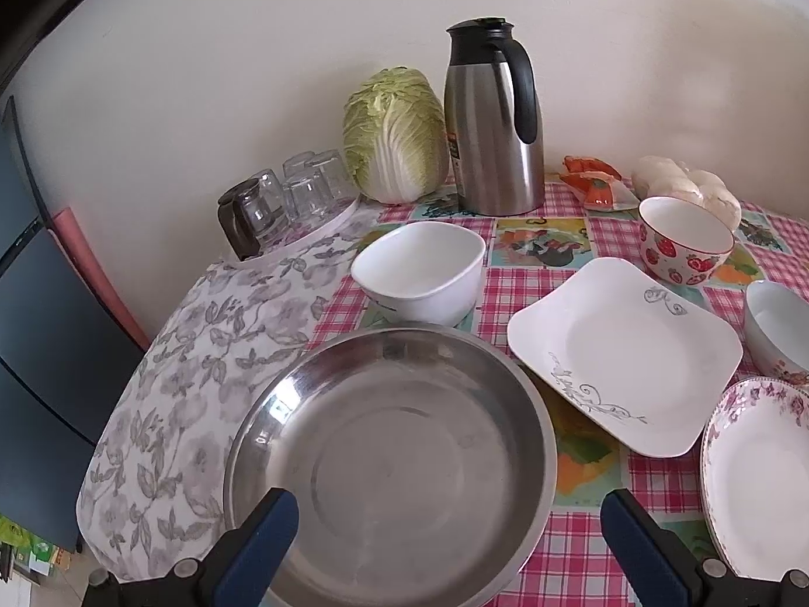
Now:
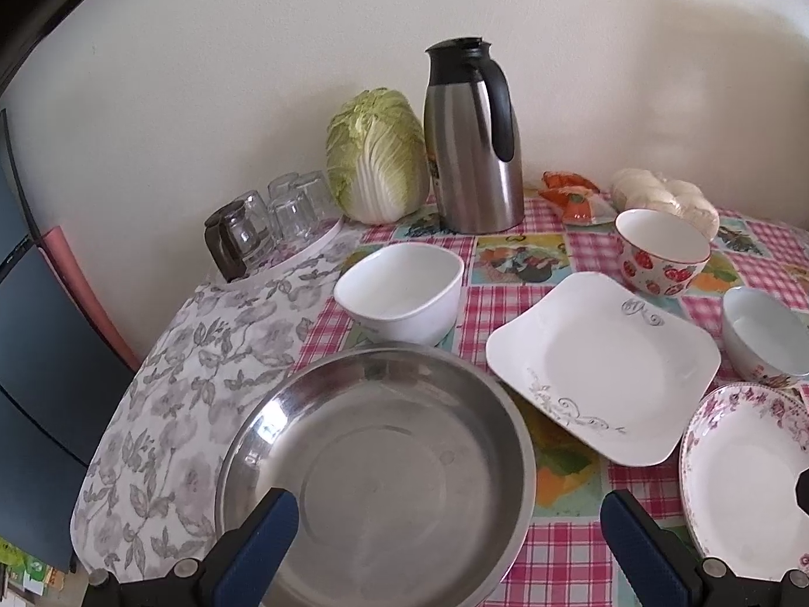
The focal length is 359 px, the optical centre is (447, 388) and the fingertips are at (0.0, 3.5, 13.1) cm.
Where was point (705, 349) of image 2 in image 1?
[727, 341]
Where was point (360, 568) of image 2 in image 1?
[372, 554]
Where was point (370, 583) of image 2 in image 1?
[381, 571]
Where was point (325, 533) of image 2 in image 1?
[337, 517]
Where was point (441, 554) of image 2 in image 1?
[456, 541]
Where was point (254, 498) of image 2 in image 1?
[263, 482]
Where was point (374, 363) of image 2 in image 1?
[392, 343]
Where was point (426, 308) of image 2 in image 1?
[446, 287]
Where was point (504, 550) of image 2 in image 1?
[524, 538]
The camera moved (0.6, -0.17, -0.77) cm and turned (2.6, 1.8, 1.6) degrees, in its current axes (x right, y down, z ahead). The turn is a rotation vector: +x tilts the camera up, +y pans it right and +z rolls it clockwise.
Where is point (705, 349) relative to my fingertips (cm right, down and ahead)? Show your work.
Match in image 1: (727, 341)
Lens distortion: too large to triangulate
Estimated depth ~ 25.1 cm
Right of the camera ~ 22.4 cm
Down from the camera ~ -3.4 cm
Offset = (right, down, depth) - fingertips = (22.4, -3.4, 25.1) - (0.0, 3.5, 13.1) = (22.4, -6.9, 12.0) cm
Between the fingers? no
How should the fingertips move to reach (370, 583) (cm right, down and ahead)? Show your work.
Match in image 1: (381, 571)
Lens distortion: too large to triangulate
Estimated depth ~ 21.0 cm
Right of the camera ~ -5.1 cm
Down from the camera ~ 13.0 cm
Offset = (right, down, depth) - fingertips = (-5.1, 13.0, 21.0) - (0.0, 3.5, 13.1) = (-5.1, 9.5, 7.9) cm
Between the fingers? no
